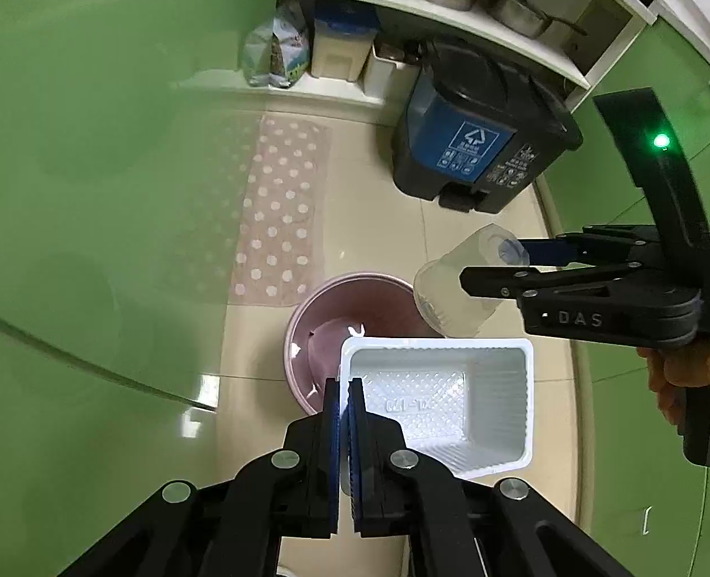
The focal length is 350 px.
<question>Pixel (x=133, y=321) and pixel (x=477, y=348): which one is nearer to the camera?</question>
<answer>pixel (x=477, y=348)</answer>
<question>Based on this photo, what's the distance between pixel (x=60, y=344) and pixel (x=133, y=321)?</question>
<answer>9.2 cm</answer>
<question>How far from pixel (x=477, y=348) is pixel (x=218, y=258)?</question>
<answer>48.5 cm</answer>
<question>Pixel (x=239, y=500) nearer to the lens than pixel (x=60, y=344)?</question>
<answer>yep</answer>
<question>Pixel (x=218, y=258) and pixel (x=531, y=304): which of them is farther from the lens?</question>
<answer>pixel (x=218, y=258)</answer>
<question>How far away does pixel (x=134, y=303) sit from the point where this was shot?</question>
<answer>19.7 cm</answer>
